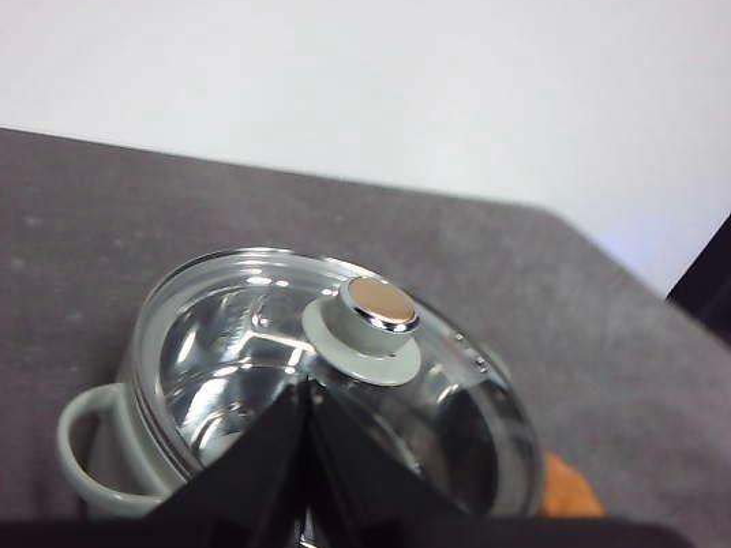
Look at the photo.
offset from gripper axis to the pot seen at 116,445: 9 centimeters left, then 11 centimeters down
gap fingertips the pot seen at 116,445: 20 centimeters
